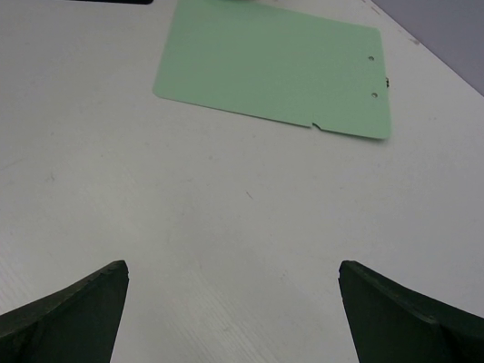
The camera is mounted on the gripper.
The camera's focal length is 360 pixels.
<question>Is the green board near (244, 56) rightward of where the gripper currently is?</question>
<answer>yes</answer>
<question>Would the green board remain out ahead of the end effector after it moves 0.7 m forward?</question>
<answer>no</answer>
